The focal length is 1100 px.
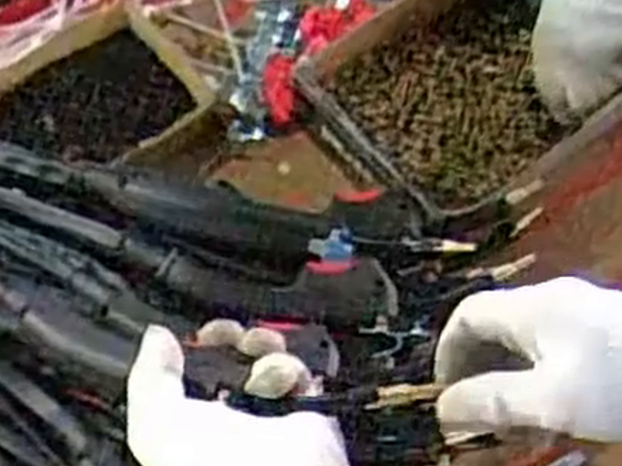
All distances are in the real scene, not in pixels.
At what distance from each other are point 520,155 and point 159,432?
456mm

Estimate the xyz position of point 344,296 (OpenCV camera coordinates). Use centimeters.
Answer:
(2.3, 4.3, 75.7)

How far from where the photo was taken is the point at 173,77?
0.96 m

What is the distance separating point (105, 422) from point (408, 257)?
236 mm

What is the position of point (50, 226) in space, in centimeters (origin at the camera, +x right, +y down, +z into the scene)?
(-18.7, -0.5, 80.6)

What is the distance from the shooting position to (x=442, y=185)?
2.921 feet

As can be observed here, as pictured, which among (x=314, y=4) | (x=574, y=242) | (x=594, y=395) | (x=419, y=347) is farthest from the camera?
(x=314, y=4)

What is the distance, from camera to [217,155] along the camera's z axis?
0.92 meters

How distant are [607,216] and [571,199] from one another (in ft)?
0.11

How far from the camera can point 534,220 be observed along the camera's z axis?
0.88 meters

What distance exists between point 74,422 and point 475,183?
36.6 centimetres

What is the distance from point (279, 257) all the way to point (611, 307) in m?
0.27

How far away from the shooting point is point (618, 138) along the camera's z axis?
923mm

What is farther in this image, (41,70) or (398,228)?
(41,70)

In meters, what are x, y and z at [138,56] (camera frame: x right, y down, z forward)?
(-0.150, -0.154, 0.968)

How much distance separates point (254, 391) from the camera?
588mm

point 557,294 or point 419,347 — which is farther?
point 419,347

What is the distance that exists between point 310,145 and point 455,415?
39.6 cm

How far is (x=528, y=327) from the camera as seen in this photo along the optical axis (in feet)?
1.83

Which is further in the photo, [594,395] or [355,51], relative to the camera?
[355,51]

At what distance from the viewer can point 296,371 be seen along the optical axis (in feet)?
1.96

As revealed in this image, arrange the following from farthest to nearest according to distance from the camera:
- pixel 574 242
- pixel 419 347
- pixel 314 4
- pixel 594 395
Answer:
pixel 314 4
pixel 574 242
pixel 419 347
pixel 594 395

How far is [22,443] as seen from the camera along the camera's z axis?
0.79 metres
